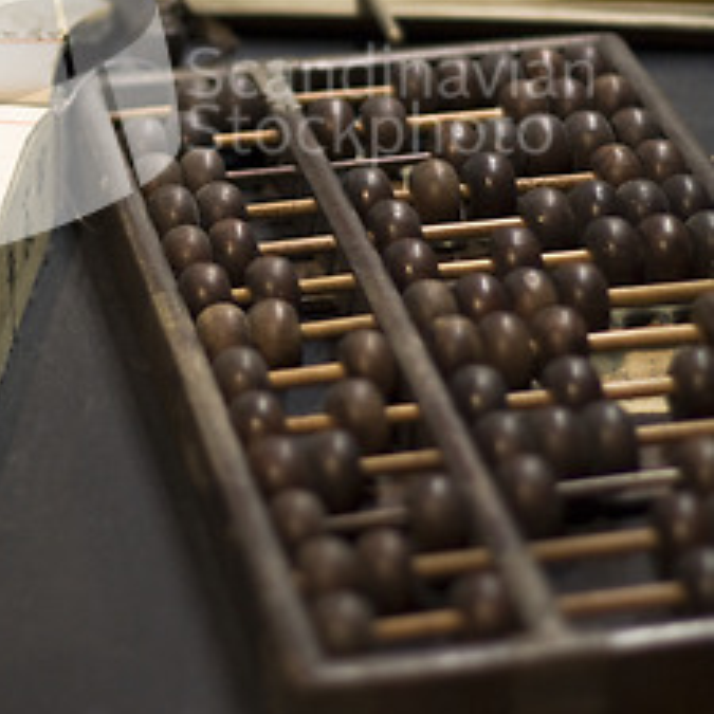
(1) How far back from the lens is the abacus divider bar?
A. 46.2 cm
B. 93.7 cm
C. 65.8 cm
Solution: B
